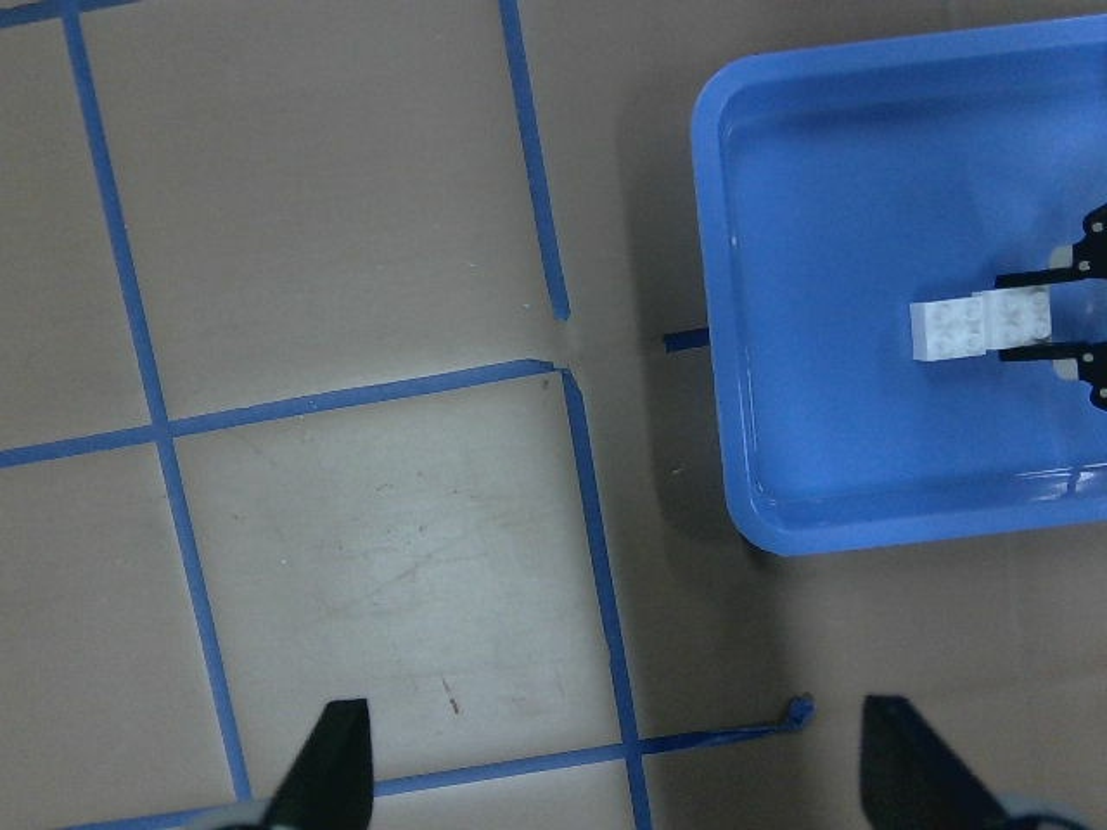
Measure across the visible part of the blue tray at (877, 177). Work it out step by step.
Physical size ≈ 26.5 cm
Opposite edges: (895, 40), (942, 536)
Apparent size = √((942 − 895)² + (536 − 40)²) = 498 px
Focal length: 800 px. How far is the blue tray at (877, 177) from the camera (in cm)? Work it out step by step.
Distance from the camera = focal length × physical size / apparent size = 800 × 26.5 / 498 = 42.6 cm
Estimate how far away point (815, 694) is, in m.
0.487
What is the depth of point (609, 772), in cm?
49.4
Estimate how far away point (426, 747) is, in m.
0.494
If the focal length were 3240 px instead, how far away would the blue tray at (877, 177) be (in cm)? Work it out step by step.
Distance from the camera = focal length × physical size / apparent size = 3240 × 26.5 / 498 = 172.4 cm
